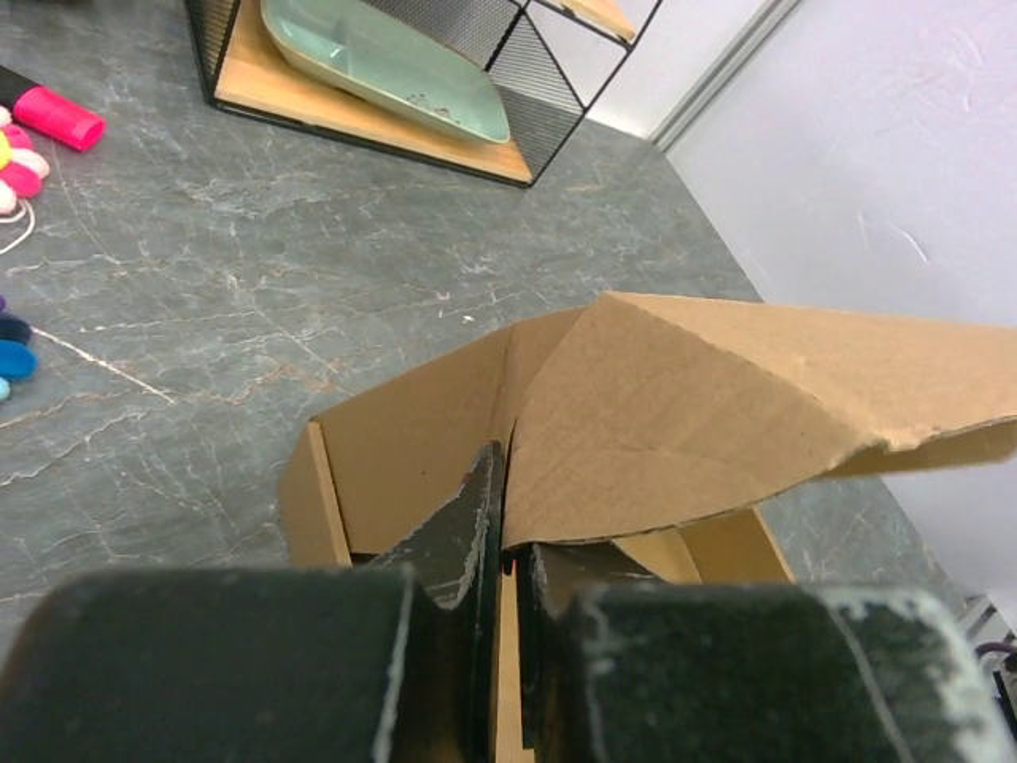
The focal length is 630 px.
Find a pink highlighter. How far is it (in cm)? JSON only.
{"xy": [37, 107], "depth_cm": 32.7}
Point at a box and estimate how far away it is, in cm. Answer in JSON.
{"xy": [655, 414], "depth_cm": 10.0}
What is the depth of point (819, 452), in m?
0.081
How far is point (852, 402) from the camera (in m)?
0.086
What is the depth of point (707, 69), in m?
0.865
